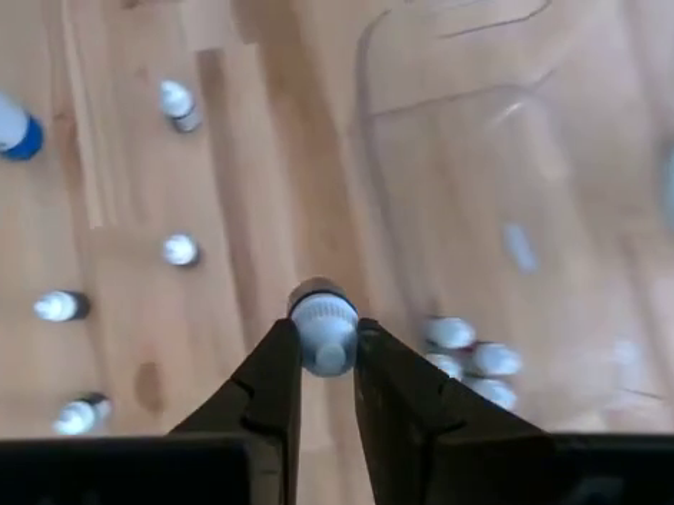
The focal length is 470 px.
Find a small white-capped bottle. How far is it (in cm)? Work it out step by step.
Position in the image: (85, 412)
Edge pixels: (69, 402), (95, 429)
Apparent span = √((95 - 69)² + (429 - 402)²) = 37 px
Physical span ≈ 2.2 cm
Depth = focal length · physical span / apparent span = 470 · 2.2 / 37 = 27.9 cm
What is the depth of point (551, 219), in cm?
31.5
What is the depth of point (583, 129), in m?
0.32
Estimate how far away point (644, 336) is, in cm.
30.7
